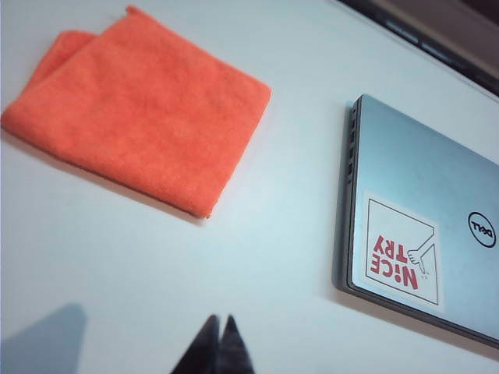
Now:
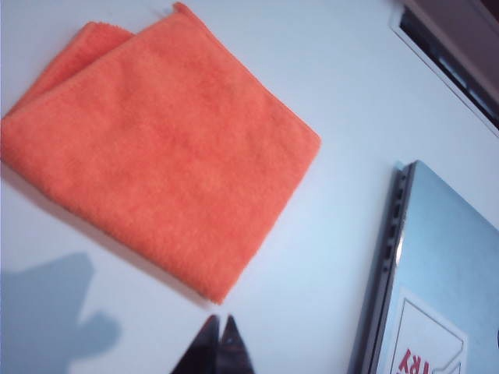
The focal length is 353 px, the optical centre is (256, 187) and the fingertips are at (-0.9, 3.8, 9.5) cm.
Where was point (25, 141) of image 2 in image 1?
[30, 117]
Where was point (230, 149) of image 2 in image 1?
[193, 105]
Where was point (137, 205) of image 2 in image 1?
[125, 152]
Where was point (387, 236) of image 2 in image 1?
[348, 157]
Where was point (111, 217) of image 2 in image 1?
[107, 161]
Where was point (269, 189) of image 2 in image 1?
[232, 130]
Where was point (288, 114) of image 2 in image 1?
[238, 73]
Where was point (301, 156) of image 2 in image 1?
[255, 102]
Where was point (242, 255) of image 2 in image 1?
[219, 178]
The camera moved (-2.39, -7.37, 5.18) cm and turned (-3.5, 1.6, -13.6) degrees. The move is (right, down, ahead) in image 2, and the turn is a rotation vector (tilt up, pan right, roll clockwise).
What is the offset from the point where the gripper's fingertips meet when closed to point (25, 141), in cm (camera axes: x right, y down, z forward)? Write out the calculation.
In image 1: (30, 117)
Lens distortion: small
With the camera's turn undone = (30, 117) rotated by (3.5, -1.6, 13.6) degrees = (38, 38)
Disparity in y = 38 - 141 = -103 px
Pixels from centre = 38 - 187 = -149 px
Depth = (focal length · move down - pixels from centre · move ahead) / disparity = (353 · (-7.37) - (-149) · 5.18) / (-103) = (-2601.61 - (-771.82)) / (-103) = -1829.79 / (-103) = 17.8 cm
Right of the camera = (x - centre x) · depth / focal length = (25 - 256) · 17.8 / 353 = -11.6 cm
Down from the camera = (y - centre y) · depth / focal length = (141 - 187) · 17.8 / 353 = -2.3 cm
From the fingertips = (right, down, depth) - fingertips = (-11.6, -2.3, 17.8) - (-0.9, 3.8, 9.5) = (-10.7, -6.1, 8.3) cm
Would the fingertips close on that exact spot? no
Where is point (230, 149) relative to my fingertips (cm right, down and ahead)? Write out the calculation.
In image 1: (193, 105)
Lens distortion: small
With the camera's turn undone = (193, 105) rotated by (3.5, -1.6, 13.6) degrees = (206, 68)
Disparity in y = 68 - 149 = -81 px
Pixels from centre = 68 - 187 = -119 px
Depth = (focal length · move down - pixels from centre · move ahead) / disparity = (353 · (-7.37) - (-119) · 5.18) / (-81) = (-2601.61 - (-616.42)) / (-81) = -1985.19 / (-81) = 24.5 cm
Right of the camera = (x - centre x) · depth / focal length = (230 - 256) · 24.5 / 353 = -1.8 cm
Down from the camera = (y - centre y) · depth / focal length = (149 - 187) · 24.5 / 353 = -2.6 cm
From the fingertips = (right, down, depth) - fingertips = (-1.8, -2.6, 24.5) - (-0.9, 3.8, 9.5) = (-0.9, -6.4, 15.0) cm
Would the fingertips close on that exact spot? no
